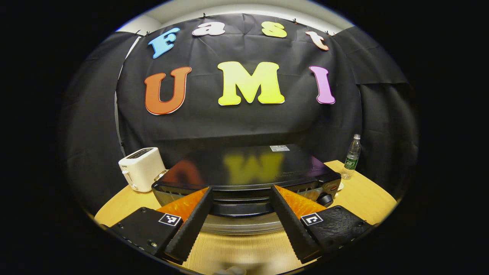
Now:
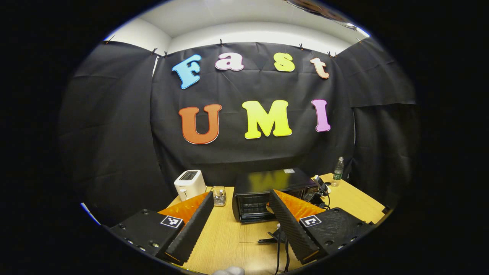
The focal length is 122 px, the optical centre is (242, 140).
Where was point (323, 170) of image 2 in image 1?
[327, 155]
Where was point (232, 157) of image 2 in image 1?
[199, 131]
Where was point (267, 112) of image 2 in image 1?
[251, 74]
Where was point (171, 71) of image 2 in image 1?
[147, 45]
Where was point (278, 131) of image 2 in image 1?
[265, 97]
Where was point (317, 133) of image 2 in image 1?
[319, 105]
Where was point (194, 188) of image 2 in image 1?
[138, 168]
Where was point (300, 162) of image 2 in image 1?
[298, 141]
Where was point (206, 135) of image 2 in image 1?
[170, 102]
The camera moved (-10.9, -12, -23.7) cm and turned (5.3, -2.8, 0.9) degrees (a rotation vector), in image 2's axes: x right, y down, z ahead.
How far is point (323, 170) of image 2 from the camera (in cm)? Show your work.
Same point in image 1: (327, 155)
Lens distortion: too large to triangulate
Estimated depth: about 84.4 cm
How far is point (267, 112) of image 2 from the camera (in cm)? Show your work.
Same point in image 1: (251, 74)
Lens distortion: too large to triangulate
Estimated depth: about 81.9 cm
